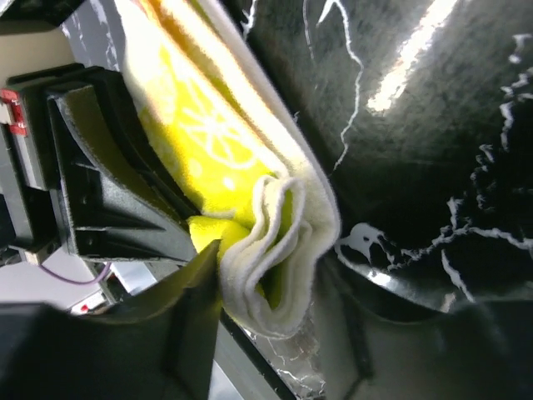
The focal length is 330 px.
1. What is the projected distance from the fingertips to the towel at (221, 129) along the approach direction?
~2.9 centimetres.
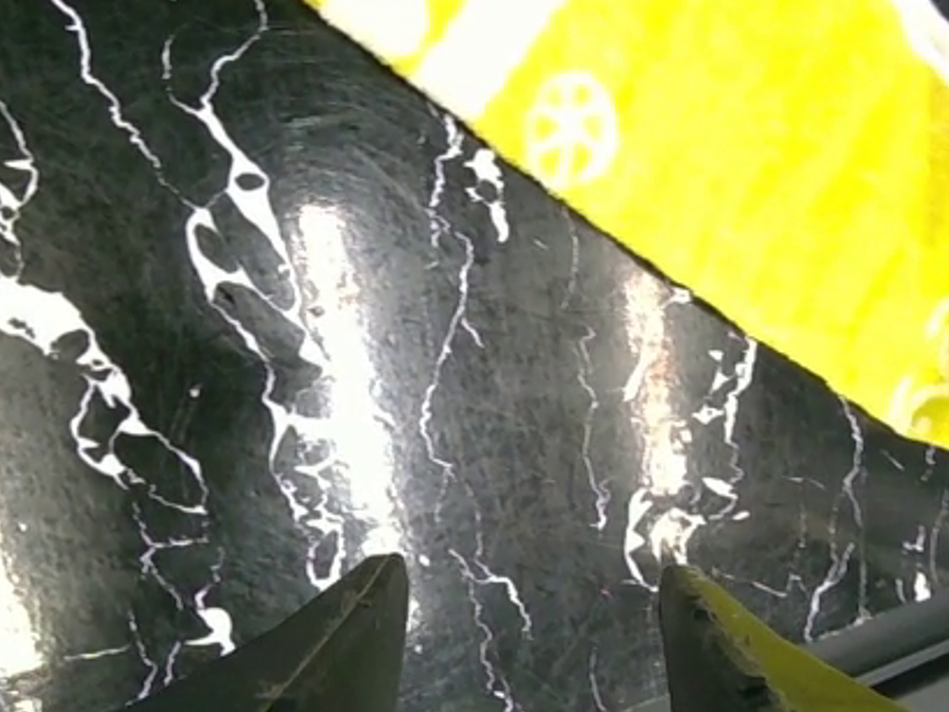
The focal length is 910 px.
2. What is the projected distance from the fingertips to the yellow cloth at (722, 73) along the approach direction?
~19.0 centimetres.
